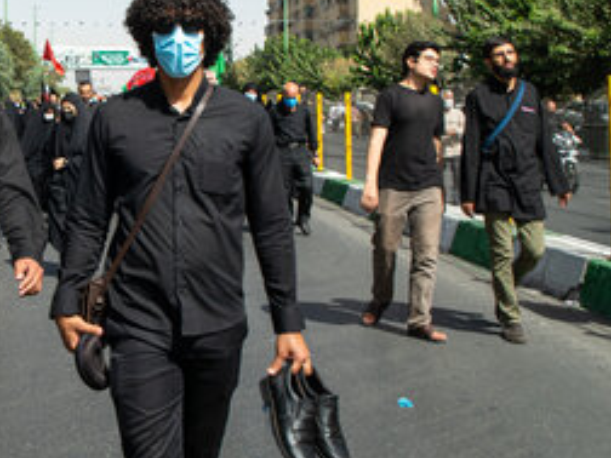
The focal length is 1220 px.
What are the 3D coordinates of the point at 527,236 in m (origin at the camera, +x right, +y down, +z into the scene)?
(1.43, 0.05, 8.23)

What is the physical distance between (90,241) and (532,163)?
526 cm

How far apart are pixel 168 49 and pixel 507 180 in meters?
5.13

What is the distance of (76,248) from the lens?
130 inches

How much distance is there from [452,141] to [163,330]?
1511 cm

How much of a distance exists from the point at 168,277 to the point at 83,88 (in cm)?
1024

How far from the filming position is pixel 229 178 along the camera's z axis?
10.6 feet

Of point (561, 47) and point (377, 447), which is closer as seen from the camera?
point (377, 447)

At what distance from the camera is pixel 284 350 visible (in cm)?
336

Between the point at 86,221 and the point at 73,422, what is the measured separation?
8.63 ft

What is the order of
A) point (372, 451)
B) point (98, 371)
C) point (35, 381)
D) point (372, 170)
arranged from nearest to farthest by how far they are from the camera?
point (98, 371) < point (372, 451) < point (35, 381) < point (372, 170)

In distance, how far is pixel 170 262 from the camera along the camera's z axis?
3.16m

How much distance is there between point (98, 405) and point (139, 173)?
312 cm

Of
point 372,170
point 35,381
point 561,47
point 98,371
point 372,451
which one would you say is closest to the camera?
point 98,371

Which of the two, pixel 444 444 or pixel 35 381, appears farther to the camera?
pixel 35 381

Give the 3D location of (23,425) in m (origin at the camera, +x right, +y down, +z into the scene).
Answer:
(-1.33, 0.93, 5.64)

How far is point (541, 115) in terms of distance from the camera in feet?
27.1

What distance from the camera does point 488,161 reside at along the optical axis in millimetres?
8181

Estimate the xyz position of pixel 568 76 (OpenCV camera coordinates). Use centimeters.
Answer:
(816, -479, 3994)

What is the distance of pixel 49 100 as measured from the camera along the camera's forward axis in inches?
506

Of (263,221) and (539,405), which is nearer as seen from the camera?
(263,221)

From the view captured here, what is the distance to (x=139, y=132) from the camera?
321 cm

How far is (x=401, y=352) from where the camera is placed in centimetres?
774
